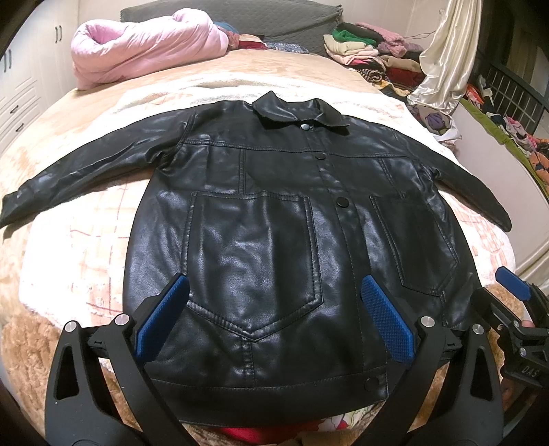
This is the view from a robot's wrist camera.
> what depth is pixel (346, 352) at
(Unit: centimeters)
Roughly 14.7 cm from the viewpoint.
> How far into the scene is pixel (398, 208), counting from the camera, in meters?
Roughly 0.254 m from the viewpoint.
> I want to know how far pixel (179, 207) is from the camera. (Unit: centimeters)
Depth: 20.7 cm.
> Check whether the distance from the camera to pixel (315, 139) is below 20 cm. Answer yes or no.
No
